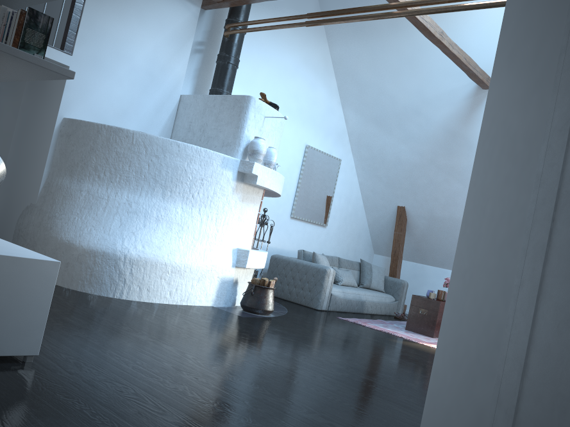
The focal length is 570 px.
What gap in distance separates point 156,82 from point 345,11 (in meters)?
2.37

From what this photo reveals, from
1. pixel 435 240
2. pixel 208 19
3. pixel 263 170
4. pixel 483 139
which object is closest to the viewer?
pixel 483 139

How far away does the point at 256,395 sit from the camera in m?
3.07

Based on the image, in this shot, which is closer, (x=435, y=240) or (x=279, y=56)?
(x=279, y=56)

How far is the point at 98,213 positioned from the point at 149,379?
2.88 m

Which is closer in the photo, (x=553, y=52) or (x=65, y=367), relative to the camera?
(x=553, y=52)

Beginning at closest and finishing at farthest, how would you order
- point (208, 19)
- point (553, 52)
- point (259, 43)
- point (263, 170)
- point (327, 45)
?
point (553, 52)
point (263, 170)
point (208, 19)
point (259, 43)
point (327, 45)

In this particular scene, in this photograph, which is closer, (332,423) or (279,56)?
(332,423)

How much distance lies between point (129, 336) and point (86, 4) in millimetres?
3807

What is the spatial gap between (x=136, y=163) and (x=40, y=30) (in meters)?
3.00

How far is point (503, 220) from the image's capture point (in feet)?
7.57

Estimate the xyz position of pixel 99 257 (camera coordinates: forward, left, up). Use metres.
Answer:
(5.20, 1.68, -0.40)

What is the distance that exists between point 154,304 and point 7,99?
9.80ft

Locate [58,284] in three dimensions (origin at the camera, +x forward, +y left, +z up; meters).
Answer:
(5.26, 2.07, -0.65)

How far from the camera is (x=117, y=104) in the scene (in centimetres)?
636

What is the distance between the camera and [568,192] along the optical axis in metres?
1.86

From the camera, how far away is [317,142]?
9.31 metres

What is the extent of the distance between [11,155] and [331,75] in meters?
5.10

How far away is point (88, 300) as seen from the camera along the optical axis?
4.83 meters

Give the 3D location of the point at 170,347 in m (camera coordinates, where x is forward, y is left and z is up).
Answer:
(3.74, 0.75, -0.88)

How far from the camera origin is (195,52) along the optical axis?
23.9ft

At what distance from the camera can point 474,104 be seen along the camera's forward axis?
807 centimetres

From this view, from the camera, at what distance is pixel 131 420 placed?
2325 mm
